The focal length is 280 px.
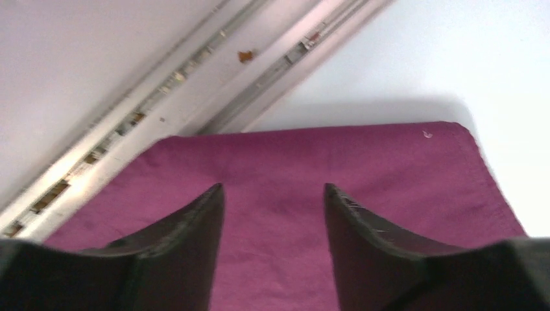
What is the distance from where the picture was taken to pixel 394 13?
15.0cm

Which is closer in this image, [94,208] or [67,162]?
[94,208]

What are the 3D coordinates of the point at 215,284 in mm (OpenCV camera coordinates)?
(-40, 84, 181)

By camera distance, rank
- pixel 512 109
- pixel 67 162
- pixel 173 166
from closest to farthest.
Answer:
pixel 173 166 → pixel 512 109 → pixel 67 162

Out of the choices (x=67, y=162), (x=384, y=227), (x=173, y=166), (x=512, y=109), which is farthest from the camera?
(x=67, y=162)

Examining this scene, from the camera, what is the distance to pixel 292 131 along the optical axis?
0.505 ft

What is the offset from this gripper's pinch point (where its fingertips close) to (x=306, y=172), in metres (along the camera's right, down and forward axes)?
(0.019, -0.008, 0.013)

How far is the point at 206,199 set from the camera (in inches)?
4.66

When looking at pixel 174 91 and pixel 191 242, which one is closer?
pixel 191 242

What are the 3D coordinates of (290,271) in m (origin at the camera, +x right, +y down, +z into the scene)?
(0.009, 0.076, 0.182)

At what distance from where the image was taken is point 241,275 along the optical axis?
180 mm

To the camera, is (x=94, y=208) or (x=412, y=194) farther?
(x=412, y=194)

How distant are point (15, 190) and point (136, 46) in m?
0.14

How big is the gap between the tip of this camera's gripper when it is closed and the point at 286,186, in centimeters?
1.6

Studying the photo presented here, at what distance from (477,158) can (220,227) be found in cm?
15.8

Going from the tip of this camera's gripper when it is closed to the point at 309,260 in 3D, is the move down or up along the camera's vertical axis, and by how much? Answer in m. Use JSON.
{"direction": "down", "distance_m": 0.050}

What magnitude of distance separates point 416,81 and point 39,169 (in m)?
0.26

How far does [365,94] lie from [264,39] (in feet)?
0.24

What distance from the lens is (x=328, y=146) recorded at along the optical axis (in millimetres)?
158

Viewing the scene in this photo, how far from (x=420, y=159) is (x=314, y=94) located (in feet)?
0.25

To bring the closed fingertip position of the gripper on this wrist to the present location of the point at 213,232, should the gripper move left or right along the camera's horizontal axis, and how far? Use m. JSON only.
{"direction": "left", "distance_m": 0.026}

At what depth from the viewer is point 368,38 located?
153mm

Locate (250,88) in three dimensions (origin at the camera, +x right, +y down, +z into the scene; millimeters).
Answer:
(-15, -40, 165)

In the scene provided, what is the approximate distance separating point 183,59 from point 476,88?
0.19 meters

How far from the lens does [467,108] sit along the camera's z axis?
16.9cm

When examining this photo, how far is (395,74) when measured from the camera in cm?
15.9

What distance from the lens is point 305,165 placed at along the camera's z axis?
161mm
